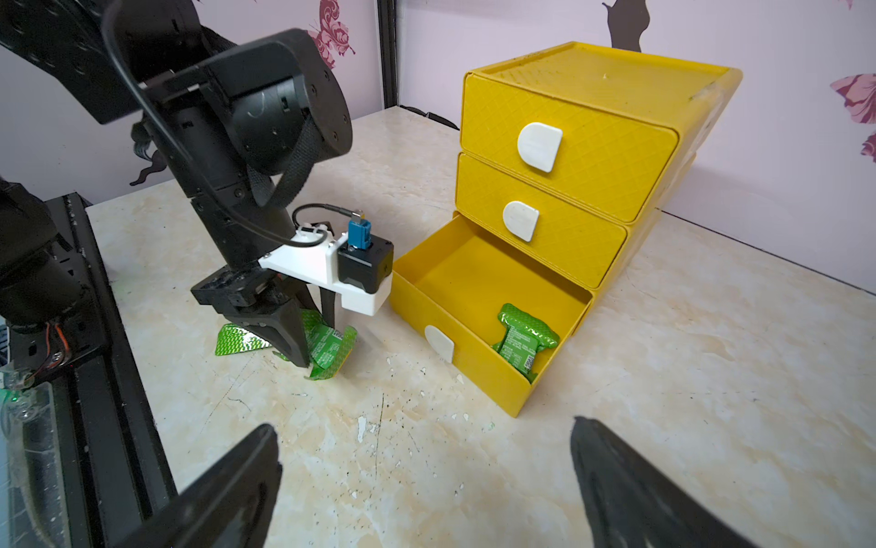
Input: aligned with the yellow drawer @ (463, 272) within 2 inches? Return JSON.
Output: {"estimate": false}
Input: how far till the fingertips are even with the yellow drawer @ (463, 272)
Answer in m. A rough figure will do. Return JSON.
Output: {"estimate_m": 0.31}
